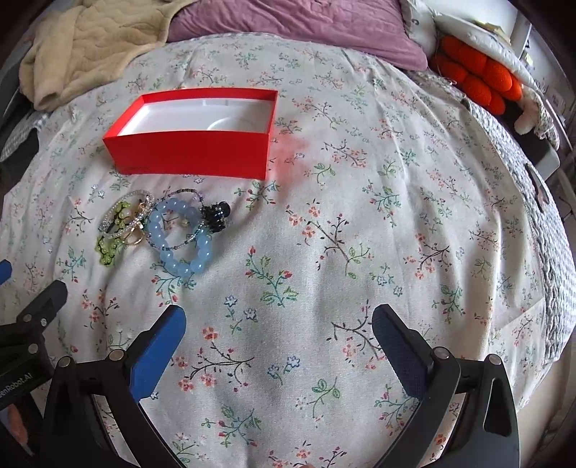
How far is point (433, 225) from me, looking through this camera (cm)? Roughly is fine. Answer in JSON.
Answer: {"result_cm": 21}
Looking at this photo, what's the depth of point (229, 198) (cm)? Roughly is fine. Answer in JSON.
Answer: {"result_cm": 21}
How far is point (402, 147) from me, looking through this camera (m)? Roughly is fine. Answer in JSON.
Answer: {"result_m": 0.28}
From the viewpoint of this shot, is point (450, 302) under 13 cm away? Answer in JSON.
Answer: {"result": false}
